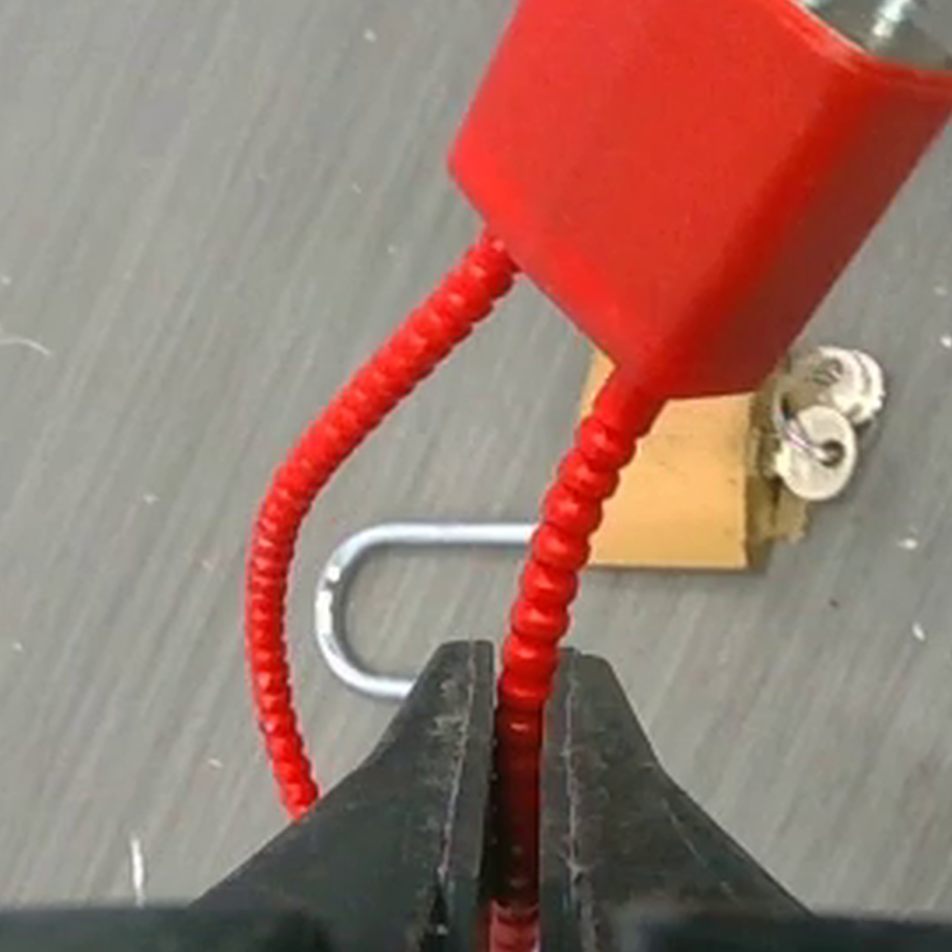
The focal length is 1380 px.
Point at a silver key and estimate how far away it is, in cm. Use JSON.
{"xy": [817, 456], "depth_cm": 29.3}
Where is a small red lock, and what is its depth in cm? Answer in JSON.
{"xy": [701, 117], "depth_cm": 10.5}
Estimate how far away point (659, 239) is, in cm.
11.0
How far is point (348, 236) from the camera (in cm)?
39.8
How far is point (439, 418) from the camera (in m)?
0.365
